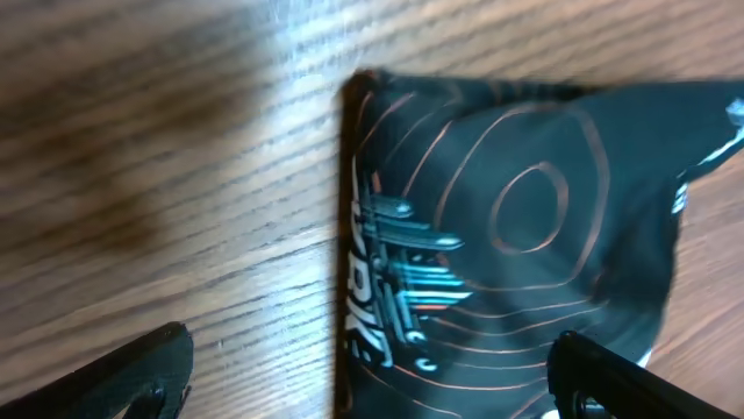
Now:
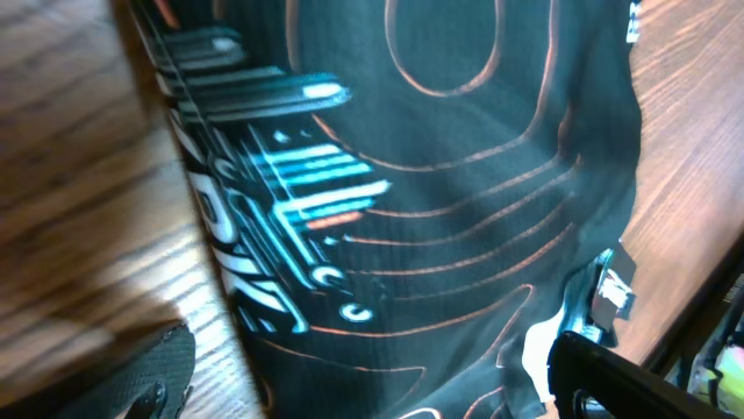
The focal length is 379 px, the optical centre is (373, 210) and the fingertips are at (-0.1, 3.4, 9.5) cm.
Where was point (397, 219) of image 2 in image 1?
[469, 315]
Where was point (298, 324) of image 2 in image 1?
[386, 360]
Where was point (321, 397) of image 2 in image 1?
[383, 412]
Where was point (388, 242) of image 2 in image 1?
[460, 327]
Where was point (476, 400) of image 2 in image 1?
out of view
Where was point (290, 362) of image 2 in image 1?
[370, 383]
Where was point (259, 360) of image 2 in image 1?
[352, 376]
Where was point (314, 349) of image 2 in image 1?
[390, 380]
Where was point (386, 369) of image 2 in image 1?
[434, 408]
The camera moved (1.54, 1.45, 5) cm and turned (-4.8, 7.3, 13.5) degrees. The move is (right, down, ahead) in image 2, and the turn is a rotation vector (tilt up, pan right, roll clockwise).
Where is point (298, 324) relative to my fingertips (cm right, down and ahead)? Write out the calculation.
In image 1: (386, 360)
Lens distortion: small
Corrected for the turn = (386, 360) rotated by (4.8, -7.3, -13.5) degrees = (368, 323)
Shift in x = 368 - 298 = 70 px
Pixels from centre = 368 - 373 = -5 px
Depth = (focal length × move right - pixels from centre × move ahead) / shift = (379 × 1.54 - (-5) × 5) / 70 = (583.66 - (-25)) / 70 = 608.66 / 70 = 8.7 cm
Right of the camera = (x - centre x) × depth / focal length = (298 - 373) × 8.7 / 379 = -1.7 cm
Down from the camera = (y - centre y) × depth / focal length = (324 - 210) × 8.7 / 379 = 2.6 cm
From the fingertips = (right, down, depth) - fingertips = (-1.7, 2.6, 8.7) - (-0.1, 3.4, 9.5) = (-1.6, -0.8, -0.8) cm
Between the fingers? maybe
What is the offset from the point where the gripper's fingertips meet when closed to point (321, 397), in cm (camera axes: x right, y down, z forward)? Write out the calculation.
In image 1: (383, 412)
Lens distortion: small
Corrected for the turn = (383, 412) rotated by (4.8, -7.3, -13.5) degrees = (377, 371)
Shift in x = 377 - 321 = 56 px
Pixels from centre = 377 - 373 = 4 px
Depth = (focal length × move right - pixels from centre × move ahead) / shift = (379 × 1.54 - 4 × 5) / 56 = (583.66 - 20) / 56 = 563.66 / 56 = 10.1 cm
Right of the camera = (x - centre x) × depth / focal length = (321 - 373) × 10.1 / 379 = -1.4 cm
Down from the camera = (y - centre y) × depth / focal length = (397 - 210) × 10.1 / 379 = 5.0 cm
From the fingertips = (right, down, depth) - fingertips = (-1.4, 5.0, 10.1) - (-0.1, 3.4, 9.5) = (-1.3, 1.6, 0.6) cm
Between the fingers? maybe
